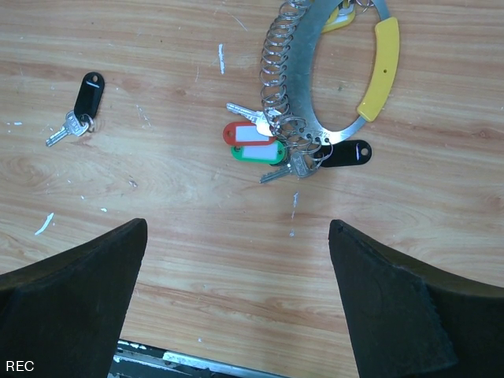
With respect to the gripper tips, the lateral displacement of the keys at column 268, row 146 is 23 millimetres right.
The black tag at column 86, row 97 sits 235 millimetres from the gripper's fingertips.
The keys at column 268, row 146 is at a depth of 273 millimetres.
